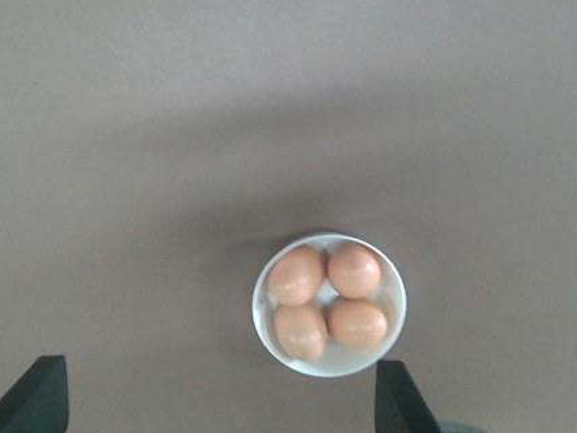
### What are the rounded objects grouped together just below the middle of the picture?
They are four orange-brown eggs.

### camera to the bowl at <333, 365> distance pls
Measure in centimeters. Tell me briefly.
About 43.7 cm.

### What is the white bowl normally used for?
Holding or serving food

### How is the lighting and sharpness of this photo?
The lighting is dim and the image is slightly soft, with blurry shadows on the surface.

